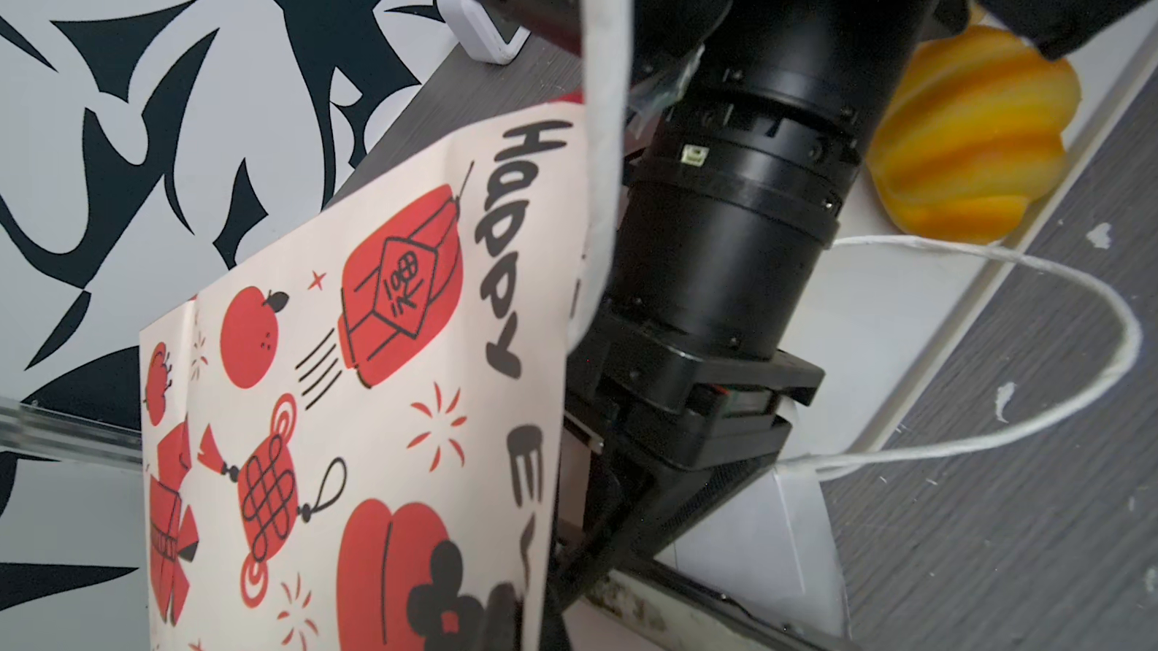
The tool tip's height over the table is 170 mm.
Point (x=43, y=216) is 177 mm above the table.
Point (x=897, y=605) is 0 mm above the table.
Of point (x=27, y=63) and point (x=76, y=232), point (x=27, y=63) is higher.
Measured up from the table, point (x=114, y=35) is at 207 mm.
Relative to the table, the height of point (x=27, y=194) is 194 mm.
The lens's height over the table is 261 mm.
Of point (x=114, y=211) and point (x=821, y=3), point (x=114, y=211) is lower.
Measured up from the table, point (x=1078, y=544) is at 0 mm.
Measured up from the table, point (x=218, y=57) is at 144 mm.
